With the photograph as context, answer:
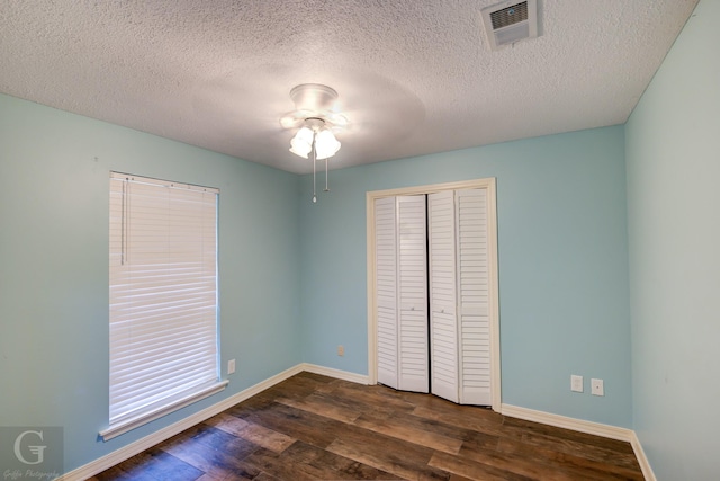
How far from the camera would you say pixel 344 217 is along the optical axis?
3.54 metres

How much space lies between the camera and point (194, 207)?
270cm

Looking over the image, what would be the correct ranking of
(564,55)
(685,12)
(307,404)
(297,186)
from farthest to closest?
(297,186) → (307,404) → (564,55) → (685,12)

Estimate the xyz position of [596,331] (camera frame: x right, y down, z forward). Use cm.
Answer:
(181, 70, 236)

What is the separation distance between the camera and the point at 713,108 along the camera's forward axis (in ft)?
3.66

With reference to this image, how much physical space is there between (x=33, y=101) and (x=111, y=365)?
68.2 inches

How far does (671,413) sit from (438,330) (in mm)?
1684

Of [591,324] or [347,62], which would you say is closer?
[347,62]

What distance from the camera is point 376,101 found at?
1910 mm

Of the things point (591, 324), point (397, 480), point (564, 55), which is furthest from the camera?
point (591, 324)

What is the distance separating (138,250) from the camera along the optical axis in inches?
91.4

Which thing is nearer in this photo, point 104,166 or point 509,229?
point 104,166

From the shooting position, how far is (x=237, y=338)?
3.02 meters

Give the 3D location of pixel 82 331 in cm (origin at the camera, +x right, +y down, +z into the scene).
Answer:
(-180, 59, 201)

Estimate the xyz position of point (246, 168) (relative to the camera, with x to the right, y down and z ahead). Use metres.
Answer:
(-1.16, -0.74, 3.18)

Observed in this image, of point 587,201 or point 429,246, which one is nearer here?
point 587,201

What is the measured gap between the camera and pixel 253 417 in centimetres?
272

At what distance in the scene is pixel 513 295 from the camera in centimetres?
266

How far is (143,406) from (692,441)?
320cm

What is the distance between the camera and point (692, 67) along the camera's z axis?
1.23 metres

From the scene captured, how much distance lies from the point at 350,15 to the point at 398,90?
0.64m

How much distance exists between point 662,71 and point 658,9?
51cm

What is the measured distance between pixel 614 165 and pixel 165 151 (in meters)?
3.48
